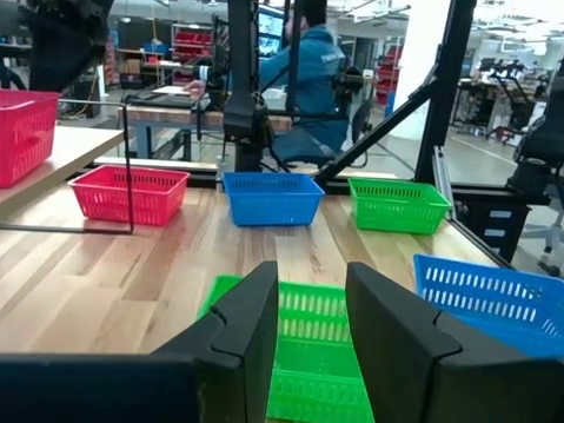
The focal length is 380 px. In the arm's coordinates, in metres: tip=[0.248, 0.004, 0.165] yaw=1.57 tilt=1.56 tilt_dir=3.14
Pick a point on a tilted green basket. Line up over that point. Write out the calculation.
Tilted green basket: pixel (310, 341)
Going straight down, the gripper lands: below the image
Gap right in the image ≈ 0.028 m
Gap up in the image ≈ 0.204 m
Image right, in the arm's axes = (cos(yaw), sin(yaw)) = (cos(1.57), sin(1.57)) = (0.001, 1.000)
Image up, in the arm's axes = (-sin(yaw), cos(yaw)) = (-1.000, 0.001)
Move = gap right · image right + gap up · image up = 0.028 · (0.001, 1.000) + 0.204 · (-1.000, 0.001) = (-0.204, 0.028) m
New position = tip + move = (0.248, 0.004) + (-0.204, 0.028) = (0.044, 0.032) m
Length of the move = √((-0.204)² + 0.028²) = 0.206 m
Lined up already (within 0.02 m)? 0.206 ≥ 0.02, so no
